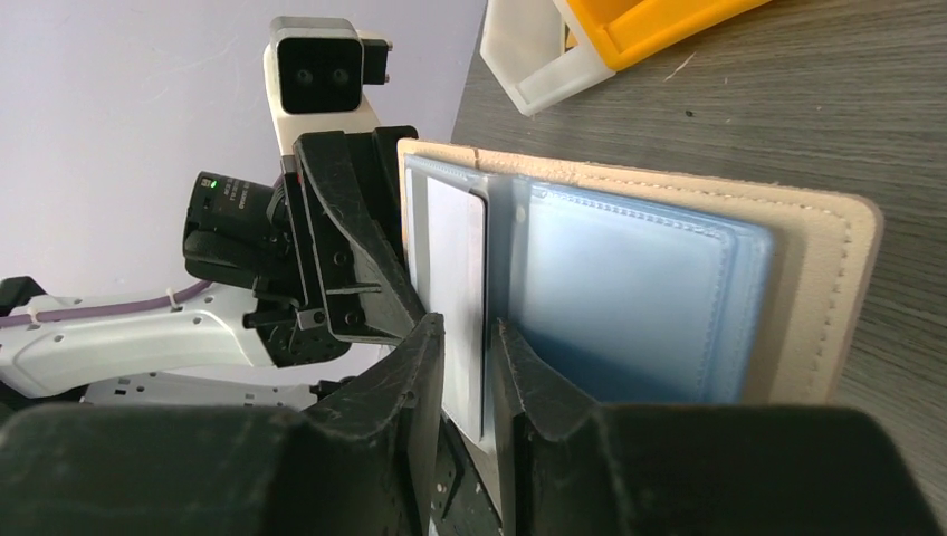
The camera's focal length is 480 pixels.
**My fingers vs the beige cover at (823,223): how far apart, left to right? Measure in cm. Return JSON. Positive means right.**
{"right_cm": 5.7}

